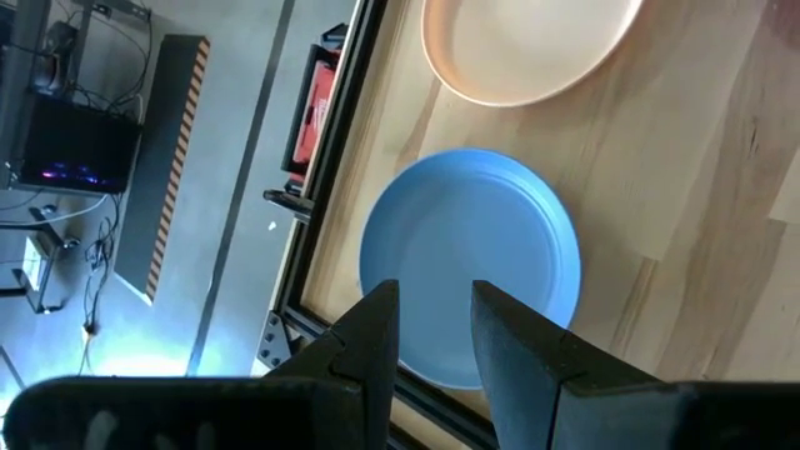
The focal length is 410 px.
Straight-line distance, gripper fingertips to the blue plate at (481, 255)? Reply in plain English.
The straight-line distance between the gripper tips and the blue plate at (481, 255) is 249mm.

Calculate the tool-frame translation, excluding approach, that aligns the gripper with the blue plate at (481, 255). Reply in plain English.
The alignment correction needed for the blue plate at (481, 255) in the gripper frame is 58mm right and 87mm down.

